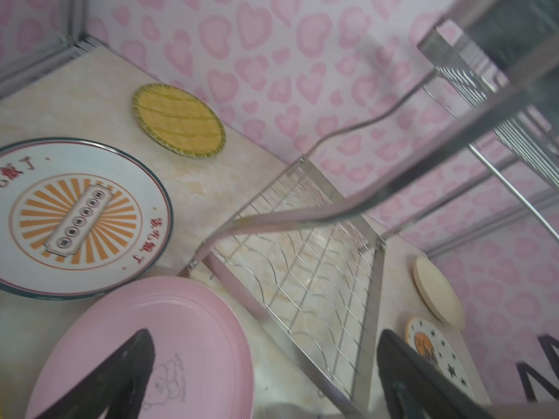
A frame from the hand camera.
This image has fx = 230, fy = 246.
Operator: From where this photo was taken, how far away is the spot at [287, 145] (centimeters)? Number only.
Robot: 63.9
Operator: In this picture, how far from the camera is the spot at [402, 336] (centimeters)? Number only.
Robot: 54.1
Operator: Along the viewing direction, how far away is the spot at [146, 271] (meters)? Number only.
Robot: 0.285
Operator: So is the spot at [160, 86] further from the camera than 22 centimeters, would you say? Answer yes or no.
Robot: Yes
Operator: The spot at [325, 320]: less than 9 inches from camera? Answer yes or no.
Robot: No
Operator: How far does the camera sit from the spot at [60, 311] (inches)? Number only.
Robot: 8.5
